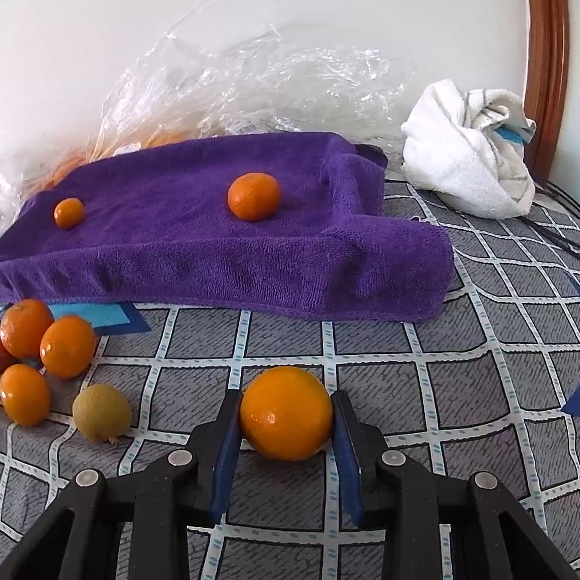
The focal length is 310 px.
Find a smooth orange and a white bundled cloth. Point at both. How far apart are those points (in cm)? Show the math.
Smooth orange: at (287, 416), depth ≈ 9.7 cm
White bundled cloth: at (468, 152), depth ≈ 18.9 cm
Gap across the image ≈ 21.5 cm
Depth gap = 18.9 − 9.7 = 9.2 cm
Total distance = √(gap across the image² + depth gap²) = √(21.5² + 9.2²) = 23.4 cm
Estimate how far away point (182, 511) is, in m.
0.06
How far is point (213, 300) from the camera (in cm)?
16.8
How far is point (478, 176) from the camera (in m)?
0.19
